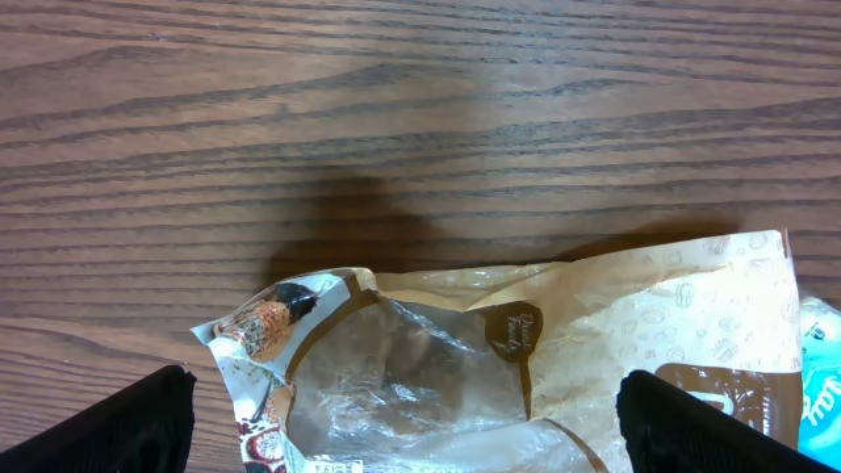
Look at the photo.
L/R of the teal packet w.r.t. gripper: Right.
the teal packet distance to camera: 14.0 centimetres.
